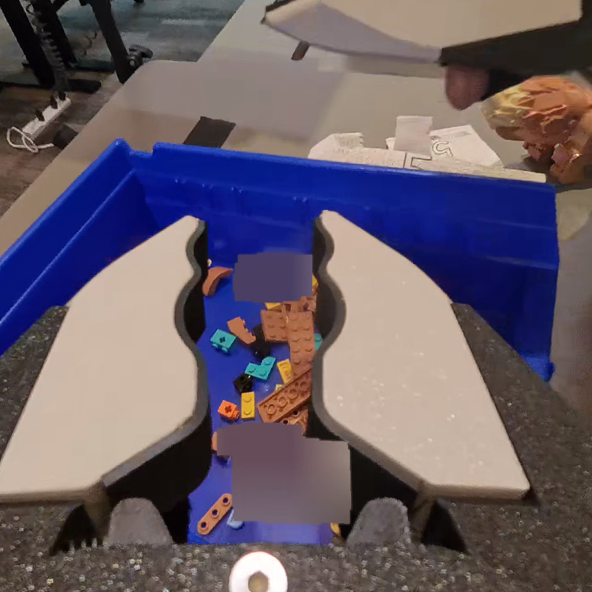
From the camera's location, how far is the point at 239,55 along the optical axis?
2.563 ft

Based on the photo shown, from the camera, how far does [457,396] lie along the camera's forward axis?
3.10 inches

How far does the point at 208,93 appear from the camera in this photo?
589 mm

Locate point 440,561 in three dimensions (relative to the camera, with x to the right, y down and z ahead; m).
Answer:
(0.015, 0.028, 0.055)

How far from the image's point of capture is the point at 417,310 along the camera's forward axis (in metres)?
0.10

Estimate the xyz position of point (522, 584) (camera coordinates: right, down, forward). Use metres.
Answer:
(0.025, 0.031, 0.058)

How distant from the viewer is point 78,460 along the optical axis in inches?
2.60

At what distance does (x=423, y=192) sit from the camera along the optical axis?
270mm

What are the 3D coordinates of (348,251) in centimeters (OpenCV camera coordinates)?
(1.2, -1.1, 11.1)

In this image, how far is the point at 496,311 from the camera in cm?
31.7

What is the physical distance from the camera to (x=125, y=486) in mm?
66

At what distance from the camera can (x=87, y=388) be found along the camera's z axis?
0.249 feet
